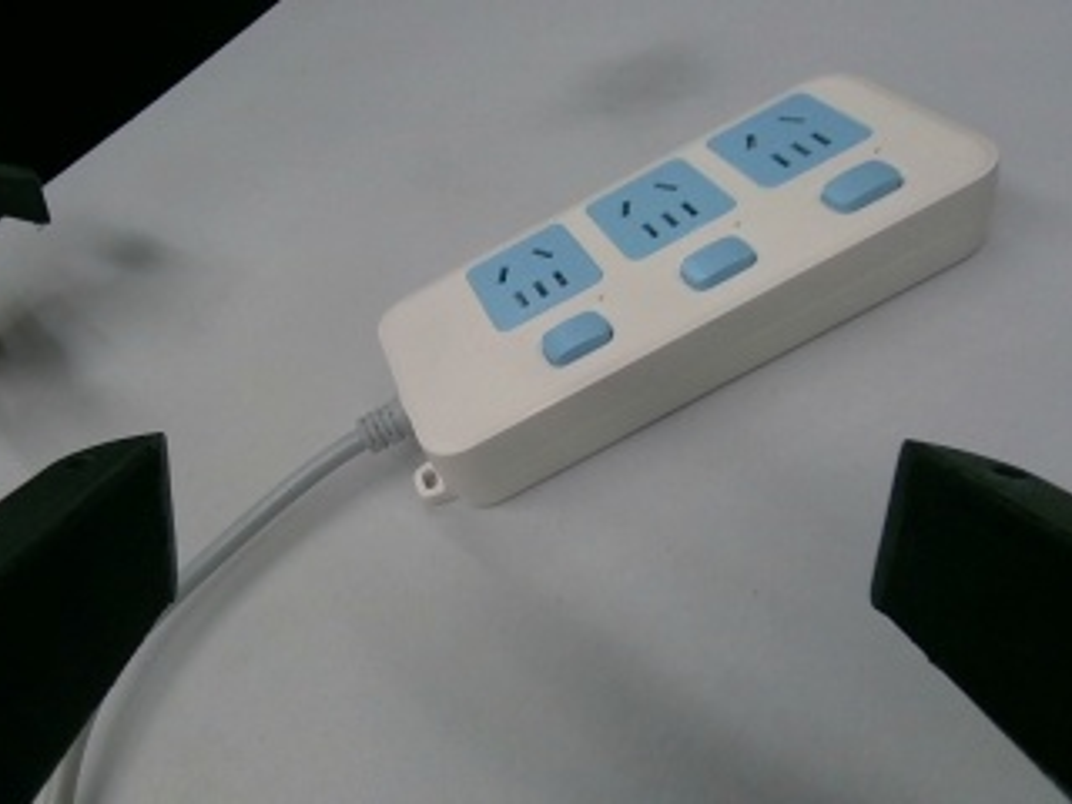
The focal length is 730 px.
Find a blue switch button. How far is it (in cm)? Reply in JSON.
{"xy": [869, 179], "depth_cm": 18.7}
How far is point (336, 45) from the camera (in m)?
0.492
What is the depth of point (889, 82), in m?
0.252
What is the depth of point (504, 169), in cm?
31.4
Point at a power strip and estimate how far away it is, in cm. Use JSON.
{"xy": [802, 212], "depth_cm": 19.2}
